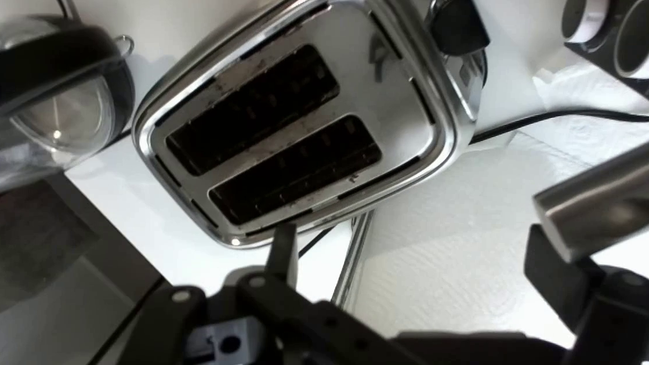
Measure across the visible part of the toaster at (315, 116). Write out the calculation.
Actual size ~ 14.6 cm
Opposite edges: (239, 14), (379, 201)
Size in the image = sqrt((379 - 239)**2 + (201 - 14)**2) = 234 px
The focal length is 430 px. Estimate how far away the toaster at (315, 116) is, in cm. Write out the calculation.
Distance from the camera = focal length * actual size / size in the image = 430 * 14.6 / 234 = 26.8 cm
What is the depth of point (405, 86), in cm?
24.5
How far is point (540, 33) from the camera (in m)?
0.381
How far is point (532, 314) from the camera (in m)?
0.313
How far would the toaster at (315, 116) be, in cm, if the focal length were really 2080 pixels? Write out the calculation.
Distance from the camera = focal length * actual size / size in the image = 2080 * 14.6 / 234 = 129.8 cm
